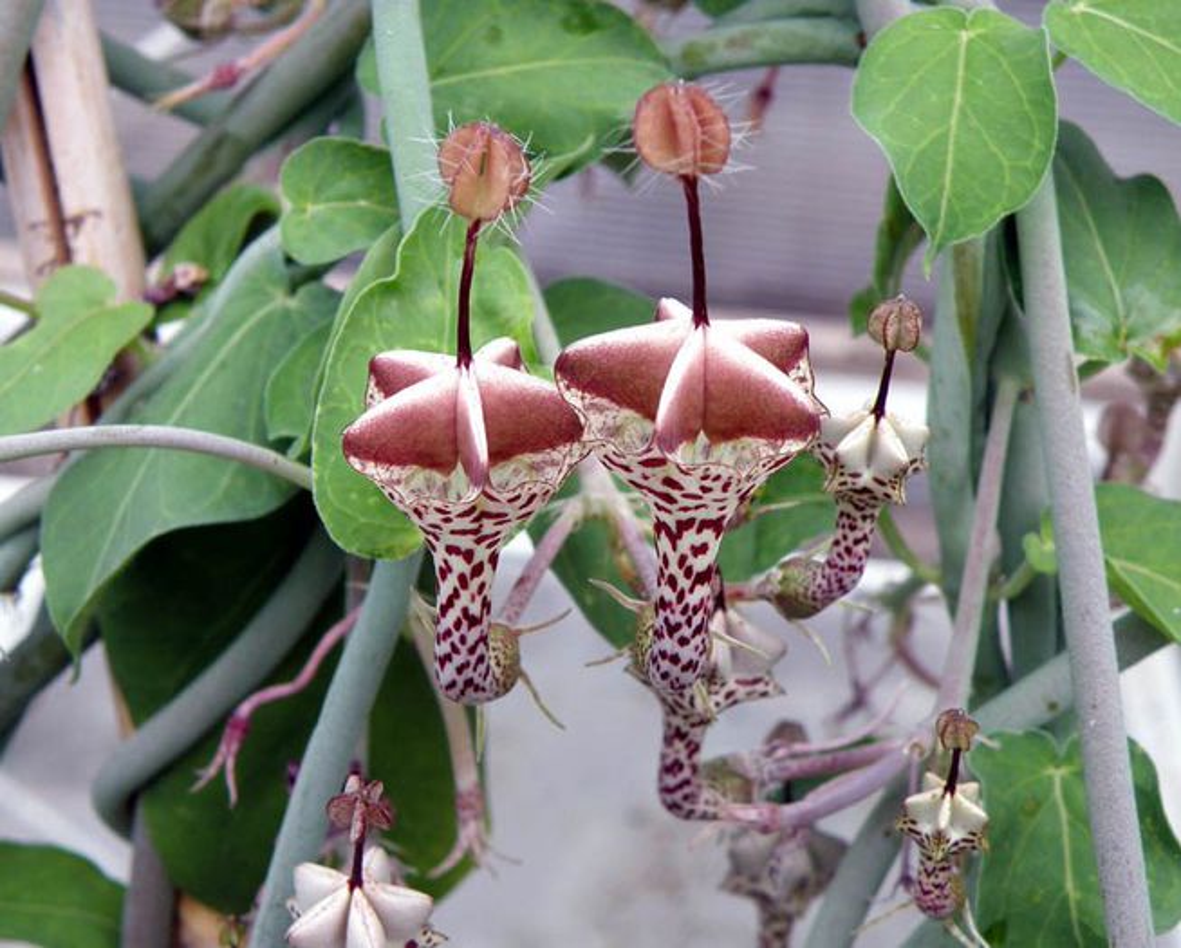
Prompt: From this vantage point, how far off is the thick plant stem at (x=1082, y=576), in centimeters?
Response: around 23.8 cm

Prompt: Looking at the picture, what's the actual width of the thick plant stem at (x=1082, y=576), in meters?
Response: around 0.004 m

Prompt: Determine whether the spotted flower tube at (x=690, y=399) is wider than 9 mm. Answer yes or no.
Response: yes

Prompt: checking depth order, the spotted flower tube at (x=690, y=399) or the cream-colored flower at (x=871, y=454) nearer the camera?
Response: the spotted flower tube

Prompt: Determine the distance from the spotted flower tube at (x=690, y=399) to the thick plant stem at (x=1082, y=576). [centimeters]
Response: around 5.9 cm

